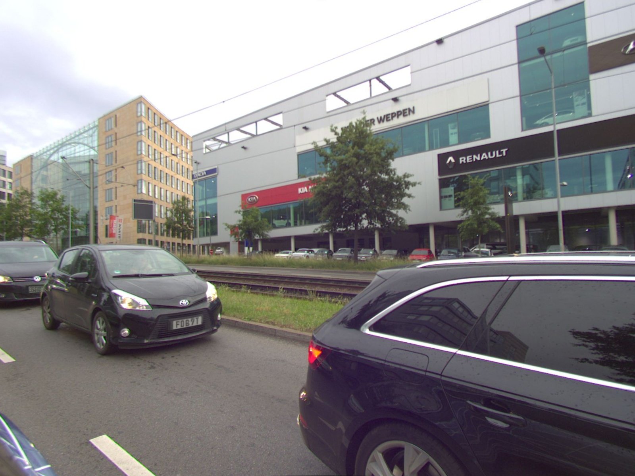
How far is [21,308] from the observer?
31.7 feet

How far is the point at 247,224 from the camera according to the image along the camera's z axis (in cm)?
3670

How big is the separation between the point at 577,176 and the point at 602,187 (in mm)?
1764

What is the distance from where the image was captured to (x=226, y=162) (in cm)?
5685

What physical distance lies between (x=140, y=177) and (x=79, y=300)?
7200cm

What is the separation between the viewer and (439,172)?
36.0 m

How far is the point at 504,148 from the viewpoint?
3250cm

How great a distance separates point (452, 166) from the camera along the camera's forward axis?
1388 inches

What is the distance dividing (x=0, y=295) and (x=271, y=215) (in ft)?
136

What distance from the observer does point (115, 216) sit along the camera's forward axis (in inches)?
3007

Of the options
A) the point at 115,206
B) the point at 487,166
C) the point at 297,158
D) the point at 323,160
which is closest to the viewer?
the point at 323,160

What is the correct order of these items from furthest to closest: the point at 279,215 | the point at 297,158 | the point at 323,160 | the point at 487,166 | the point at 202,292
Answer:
1. the point at 279,215
2. the point at 297,158
3. the point at 487,166
4. the point at 323,160
5. the point at 202,292

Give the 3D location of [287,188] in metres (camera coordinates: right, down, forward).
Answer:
(-3.64, -5.93, 48.47)

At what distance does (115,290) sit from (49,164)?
26959 mm

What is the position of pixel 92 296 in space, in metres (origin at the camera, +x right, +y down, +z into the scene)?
(-3.18, 0.81, 5.66)

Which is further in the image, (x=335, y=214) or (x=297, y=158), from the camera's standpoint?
(x=297, y=158)

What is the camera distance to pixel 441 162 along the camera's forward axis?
3595cm

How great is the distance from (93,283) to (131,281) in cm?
65

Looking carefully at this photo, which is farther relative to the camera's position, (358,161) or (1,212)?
(1,212)

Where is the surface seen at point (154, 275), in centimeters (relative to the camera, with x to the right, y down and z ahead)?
(-248, 56, 607)

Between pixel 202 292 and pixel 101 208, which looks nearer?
pixel 202 292

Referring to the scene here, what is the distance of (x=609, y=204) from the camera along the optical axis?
91.7ft

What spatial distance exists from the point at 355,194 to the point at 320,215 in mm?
3387
